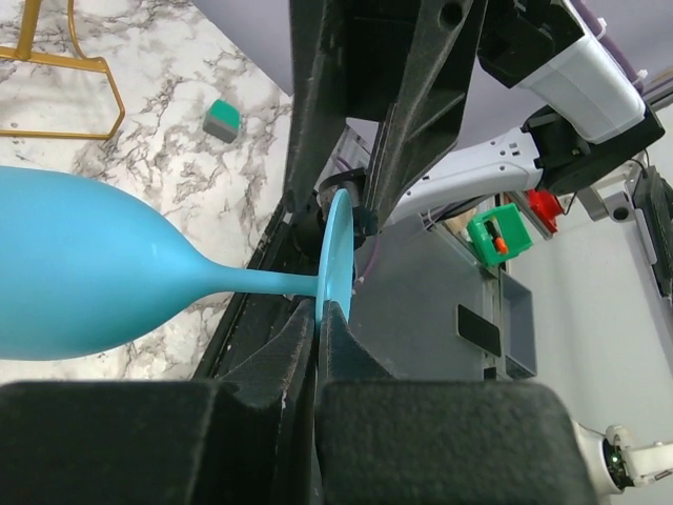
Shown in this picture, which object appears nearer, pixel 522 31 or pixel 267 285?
pixel 267 285

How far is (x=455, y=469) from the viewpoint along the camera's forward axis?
0.096 feet

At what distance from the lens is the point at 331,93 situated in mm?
184

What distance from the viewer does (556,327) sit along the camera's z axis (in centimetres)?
250.7

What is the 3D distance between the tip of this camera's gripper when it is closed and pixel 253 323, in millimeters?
369

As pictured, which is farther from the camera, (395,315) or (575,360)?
(575,360)

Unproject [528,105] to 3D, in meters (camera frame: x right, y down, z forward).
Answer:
(0.333, -0.268, 0.723)

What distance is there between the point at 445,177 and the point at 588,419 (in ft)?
7.264

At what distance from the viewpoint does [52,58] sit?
1.303 feet

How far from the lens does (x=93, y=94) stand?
1.529 feet

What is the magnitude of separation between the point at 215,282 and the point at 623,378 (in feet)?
8.260

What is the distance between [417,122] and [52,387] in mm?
159

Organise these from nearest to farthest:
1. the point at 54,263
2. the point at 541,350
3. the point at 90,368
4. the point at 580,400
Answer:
1. the point at 54,263
2. the point at 90,368
3. the point at 580,400
4. the point at 541,350

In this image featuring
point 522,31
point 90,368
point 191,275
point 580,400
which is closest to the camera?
point 191,275

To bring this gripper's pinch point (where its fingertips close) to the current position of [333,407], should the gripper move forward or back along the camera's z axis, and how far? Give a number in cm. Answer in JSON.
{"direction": "back", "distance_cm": 11.7}

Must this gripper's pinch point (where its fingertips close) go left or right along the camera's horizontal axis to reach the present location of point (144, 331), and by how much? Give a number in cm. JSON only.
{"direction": "left", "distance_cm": 7.1}

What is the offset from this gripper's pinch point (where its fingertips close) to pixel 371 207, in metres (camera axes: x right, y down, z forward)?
(0.018, -0.037, 0.004)

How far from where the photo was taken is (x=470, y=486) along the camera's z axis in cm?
2.9

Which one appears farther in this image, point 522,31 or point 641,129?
point 641,129

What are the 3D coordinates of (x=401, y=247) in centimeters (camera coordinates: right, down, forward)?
(11.5, -1.9, 77.7)

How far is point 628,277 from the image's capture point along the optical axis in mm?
2347

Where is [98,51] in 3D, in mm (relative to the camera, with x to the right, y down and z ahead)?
(-292, -250, 492)

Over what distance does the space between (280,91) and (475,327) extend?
1.934 feet

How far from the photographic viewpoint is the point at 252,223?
55.8 cm

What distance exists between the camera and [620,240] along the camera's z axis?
2.504 meters

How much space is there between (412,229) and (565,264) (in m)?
2.295

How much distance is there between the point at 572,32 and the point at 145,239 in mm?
293
